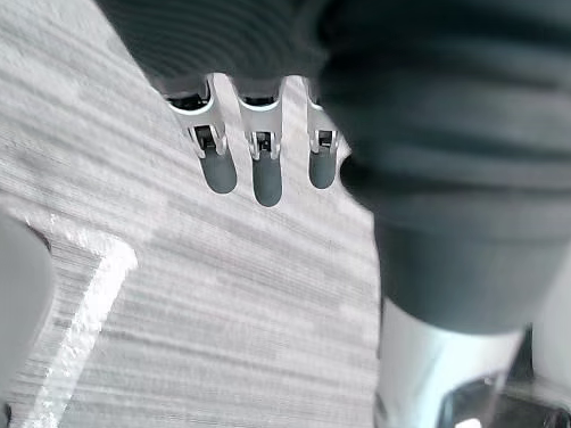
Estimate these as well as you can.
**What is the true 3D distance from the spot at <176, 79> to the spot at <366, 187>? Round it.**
My estimate is 6 centimetres.

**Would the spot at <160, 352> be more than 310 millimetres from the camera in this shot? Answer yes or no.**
yes

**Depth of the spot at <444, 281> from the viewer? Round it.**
It's about 6 centimetres away.

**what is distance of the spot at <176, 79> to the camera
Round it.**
I'd say 9 centimetres.

